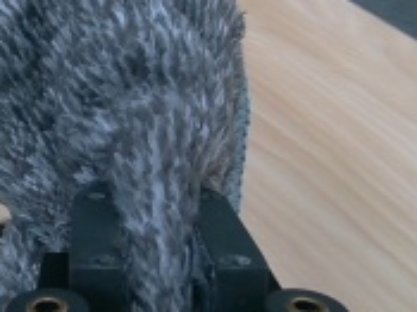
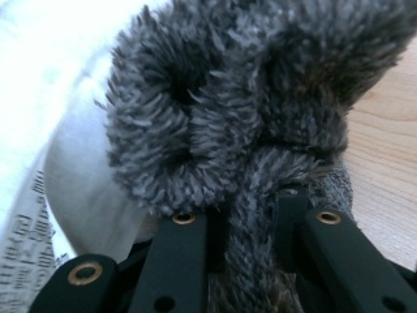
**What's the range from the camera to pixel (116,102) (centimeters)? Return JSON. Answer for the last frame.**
{"answer_cm": 7.6}

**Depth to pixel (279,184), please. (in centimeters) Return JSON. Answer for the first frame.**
{"answer_cm": 30.5}

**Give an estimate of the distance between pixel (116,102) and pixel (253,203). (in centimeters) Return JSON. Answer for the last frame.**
{"answer_cm": 4.6}

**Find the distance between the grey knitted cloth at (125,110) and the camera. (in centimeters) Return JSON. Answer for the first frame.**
{"answer_cm": 9.5}

